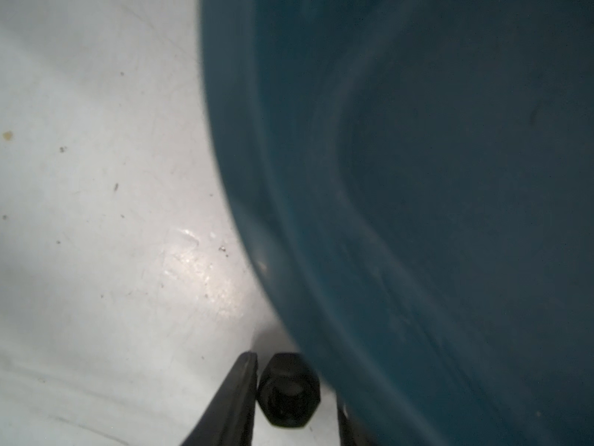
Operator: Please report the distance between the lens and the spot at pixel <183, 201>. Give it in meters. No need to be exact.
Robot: 0.09 meters
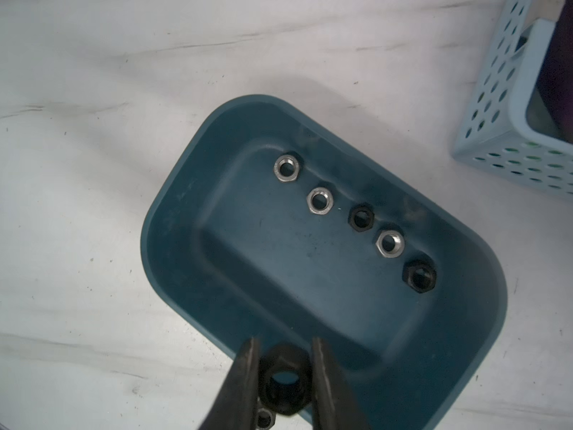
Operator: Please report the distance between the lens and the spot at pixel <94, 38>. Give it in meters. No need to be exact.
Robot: 0.26 meters
